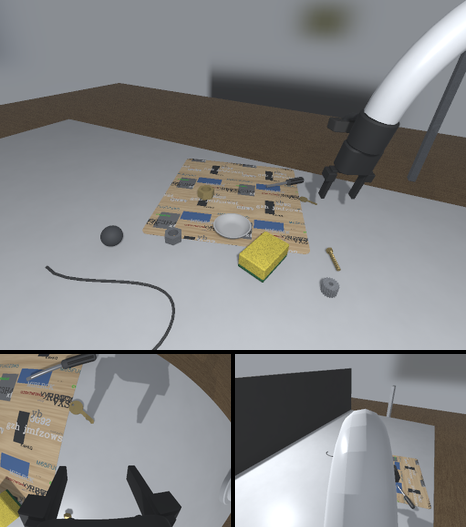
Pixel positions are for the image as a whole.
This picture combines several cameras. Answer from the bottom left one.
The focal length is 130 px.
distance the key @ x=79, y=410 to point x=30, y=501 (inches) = 6.1
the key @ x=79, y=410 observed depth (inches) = 7.6
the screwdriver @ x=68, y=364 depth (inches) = 6.8
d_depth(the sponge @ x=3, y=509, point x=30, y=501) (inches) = 3.4
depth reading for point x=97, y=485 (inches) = 8.2
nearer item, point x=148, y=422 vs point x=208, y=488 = point x=148, y=422
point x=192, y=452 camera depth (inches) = 9.1
